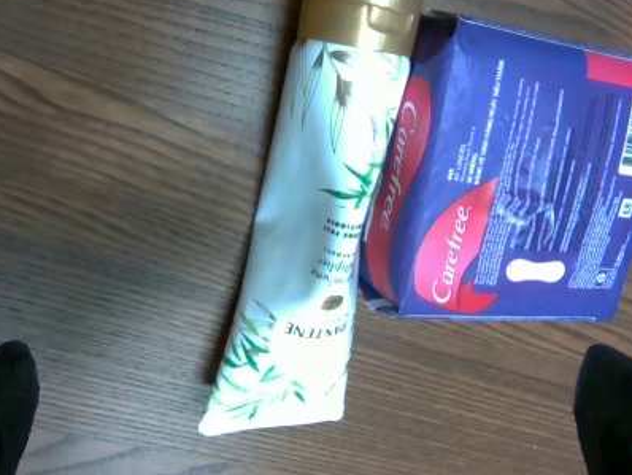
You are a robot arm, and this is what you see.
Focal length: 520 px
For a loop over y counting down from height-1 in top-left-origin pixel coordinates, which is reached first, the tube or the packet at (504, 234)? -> the tube
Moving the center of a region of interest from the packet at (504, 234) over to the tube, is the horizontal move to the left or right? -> left
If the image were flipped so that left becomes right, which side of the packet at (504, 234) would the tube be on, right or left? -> right
